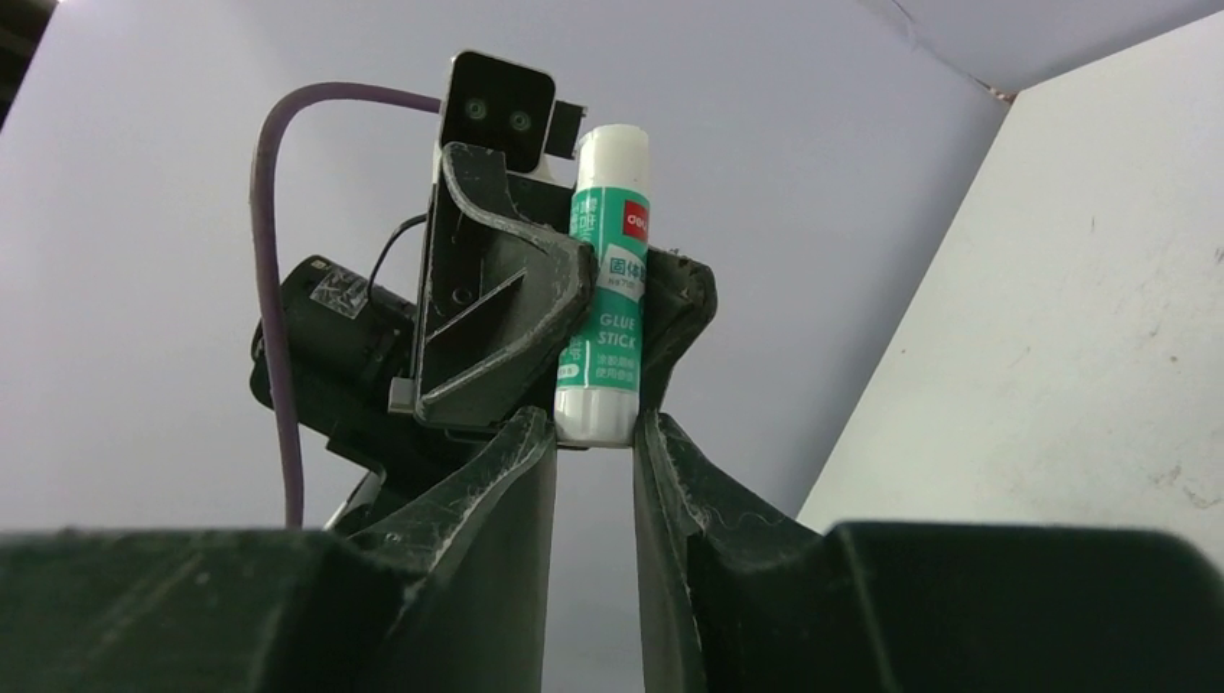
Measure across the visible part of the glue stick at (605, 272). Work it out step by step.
True size ~ 7.8 cm
Edge pixels: (593, 447), (617, 124)
Apparent size = sqrt((617 - 593)**2 + (447 - 124)**2) = 324 px
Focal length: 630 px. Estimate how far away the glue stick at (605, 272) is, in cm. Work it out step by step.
Depth = focal length * true size / apparent size = 630 * 7.8 / 324 = 15.2 cm
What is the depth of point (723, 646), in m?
0.056
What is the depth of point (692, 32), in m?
0.686
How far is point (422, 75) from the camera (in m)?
0.656
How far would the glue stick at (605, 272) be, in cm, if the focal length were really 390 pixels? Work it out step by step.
Depth = focal length * true size / apparent size = 390 * 7.8 / 324 = 9.4 cm
